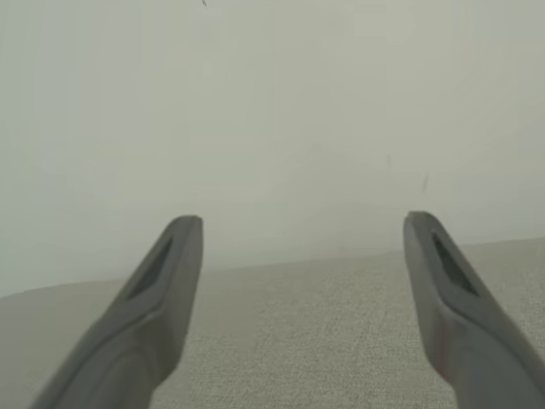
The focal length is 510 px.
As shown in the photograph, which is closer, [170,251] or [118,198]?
[170,251]

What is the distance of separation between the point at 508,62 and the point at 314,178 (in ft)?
0.791

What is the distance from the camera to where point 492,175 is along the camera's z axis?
513 millimetres

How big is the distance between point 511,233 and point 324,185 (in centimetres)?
21.7

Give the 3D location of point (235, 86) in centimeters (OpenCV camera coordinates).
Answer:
(-4.3, -13.5, 58.0)

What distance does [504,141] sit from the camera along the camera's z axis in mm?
495

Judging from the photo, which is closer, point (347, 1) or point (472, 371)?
point (472, 371)

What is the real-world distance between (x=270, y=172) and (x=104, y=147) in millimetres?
232

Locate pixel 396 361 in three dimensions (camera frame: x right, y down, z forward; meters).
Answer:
(0.074, 0.094, 0.296)

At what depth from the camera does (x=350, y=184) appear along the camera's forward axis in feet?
1.897

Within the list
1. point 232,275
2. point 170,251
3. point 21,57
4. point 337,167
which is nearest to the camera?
point 170,251

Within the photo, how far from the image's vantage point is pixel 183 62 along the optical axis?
59.1 cm

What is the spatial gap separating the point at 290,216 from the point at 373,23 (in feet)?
0.809

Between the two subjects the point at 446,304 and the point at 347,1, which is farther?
the point at 347,1

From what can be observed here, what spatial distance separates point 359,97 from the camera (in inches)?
20.98

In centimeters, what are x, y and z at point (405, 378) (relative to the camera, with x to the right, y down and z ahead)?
(7.5, 9.9, 27.8)

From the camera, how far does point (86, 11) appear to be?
611mm

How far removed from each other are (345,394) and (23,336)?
15.05 inches

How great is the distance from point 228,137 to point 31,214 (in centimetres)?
36.7

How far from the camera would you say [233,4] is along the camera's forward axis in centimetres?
54.2

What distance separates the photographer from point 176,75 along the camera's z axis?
602mm

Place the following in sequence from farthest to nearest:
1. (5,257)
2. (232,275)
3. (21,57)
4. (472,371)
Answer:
(5,257), (21,57), (232,275), (472,371)

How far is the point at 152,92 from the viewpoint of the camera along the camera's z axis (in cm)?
62.2
